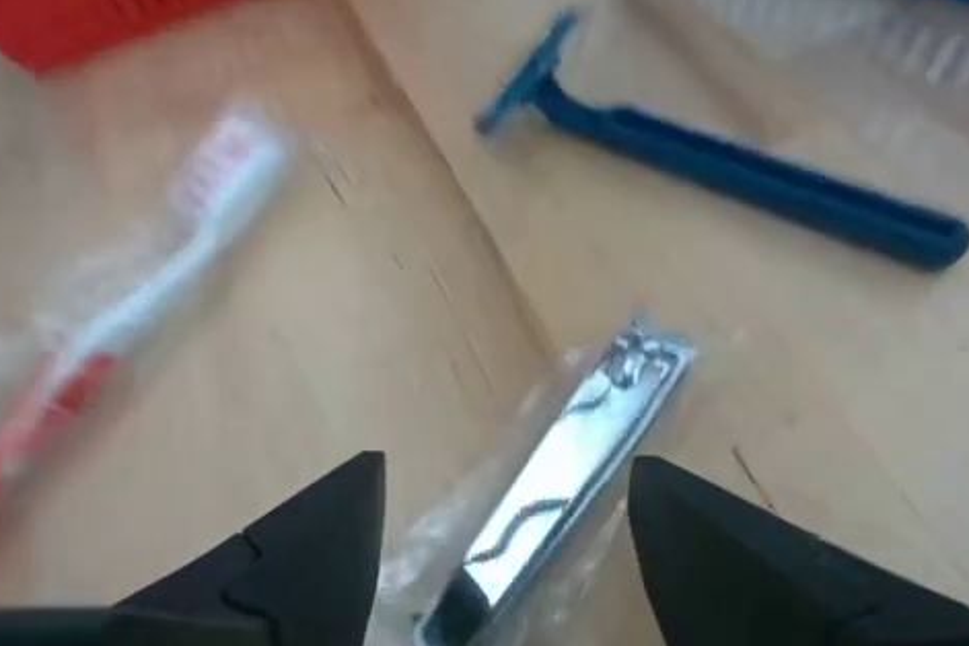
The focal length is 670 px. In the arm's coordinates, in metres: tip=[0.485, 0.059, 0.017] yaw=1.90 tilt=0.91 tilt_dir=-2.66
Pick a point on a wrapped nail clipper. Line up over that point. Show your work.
Wrapped nail clipper: pixel (550, 494)
Going straight down, the gripper lands at: (535, 514)
Gap right in the picture ≈ 0.004 m
Gap up in the picture ≈ 0.004 m
Picture right, in the arm's axes = (cos(yaw), sin(yaw)) = (cos(1.90), sin(1.90)) = (-0.323, 0.946)
Picture up, in the arm's axes = (-sin(yaw), cos(yaw)) = (-0.946, -0.323)
Move = gap right · picture right + gap up · picture up = 0.004 · (-0.323, 0.946) + 0.004 · (-0.946, -0.323) = (-0.005, 0.002) m
New position = tip + move = (0.485, 0.059) + (-0.005, 0.002) = (0.480, 0.061) m
Length of the move = √((-0.005)² + 0.002²) = 0.005 m
Lined up before moving (within 0.02 m)? 0.005 < 0.02, so yes
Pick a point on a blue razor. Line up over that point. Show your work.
Blue razor: pixel (733, 165)
Going straight down, the gripper lands at: (535, 514)
Gap right in the picture ≈ 0.052 m
Gap up in the picture ≈ 0.080 m
Picture right, in the arm's axes = (cos(yaw), sin(yaw)) = (cos(1.90), sin(1.90)) = (-0.323, 0.946)
Picture up, in the arm's axes = (-sin(yaw), cos(yaw)) = (-0.946, -0.323)
Move = gap right · picture right + gap up · picture up = 0.052 · (-0.323, 0.946) + 0.080 · (-0.946, -0.323) = (-0.092, 0.023) m
New position = tip + move = (0.485, 0.059) + (-0.092, 0.023) = (0.393, 0.082) m
Length of the move = √((-0.092)² + 0.023²) = 0.095 m
Lined up before moving (within 0.02 m)? 0.095 ≥ 0.02, so no
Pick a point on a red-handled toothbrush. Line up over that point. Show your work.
Red-handled toothbrush: pixel (93, 342)
Going straight down, the gripper lands at: (535, 514)
Gap right in the picture ≈ -0.103 m
Gap up in the picture ≈ 0.046 m
Picture right, in the arm's axes = (cos(yaw), sin(yaw)) = (cos(1.90), sin(1.90)) = (-0.323, 0.946)
Picture up, in the arm's axes = (-sin(yaw), cos(yaw)) = (-0.946, -0.323)
Move = gap right · picture right + gap up · picture up = -0.103 · (-0.323, 0.946) + 0.046 · (-0.946, -0.323) = (-0.010, -0.112) m
New position = tip + move = (0.485, 0.059) + (-0.010, -0.112) = (0.475, -0.053) m
Length of the move = √((-0.010)² + (-0.112)²) = 0.112 m
Lined up before moving (within 0.02 m)? 0.112 ≥ 0.02, so no
